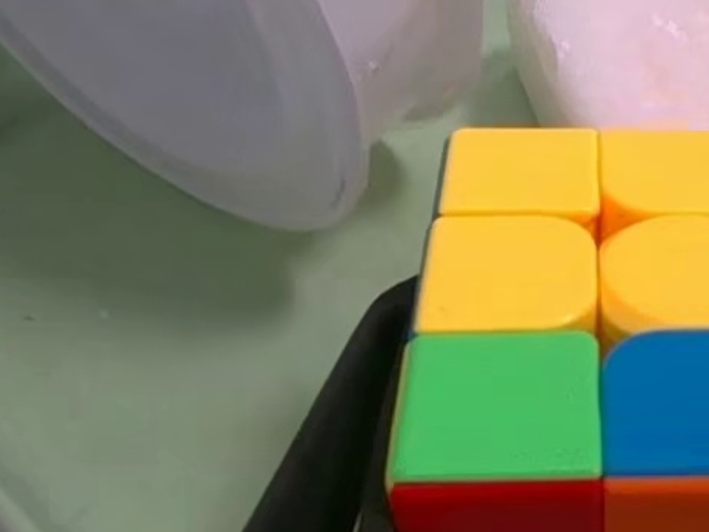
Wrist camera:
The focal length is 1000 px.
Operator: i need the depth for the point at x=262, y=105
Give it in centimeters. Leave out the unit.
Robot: 16.0
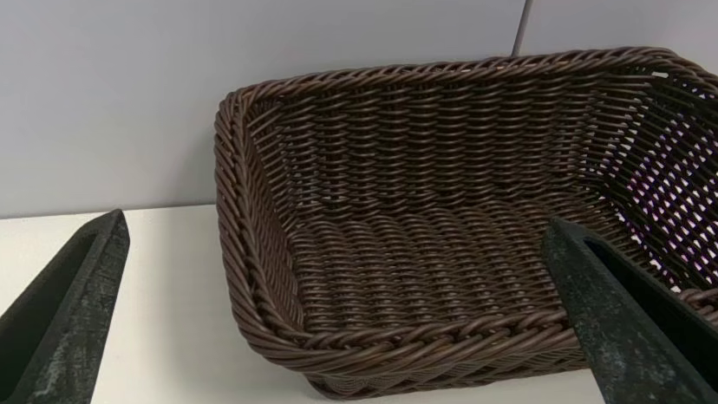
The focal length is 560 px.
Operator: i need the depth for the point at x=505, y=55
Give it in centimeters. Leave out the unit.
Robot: 37.4
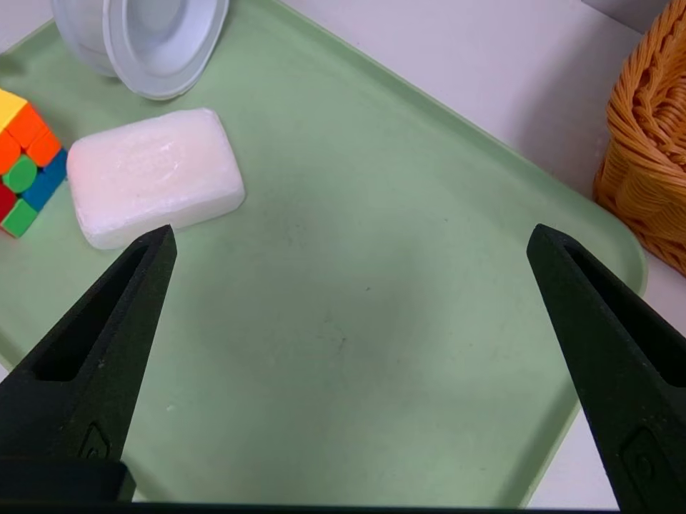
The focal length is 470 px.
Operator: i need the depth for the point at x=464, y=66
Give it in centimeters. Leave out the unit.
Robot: 32.4
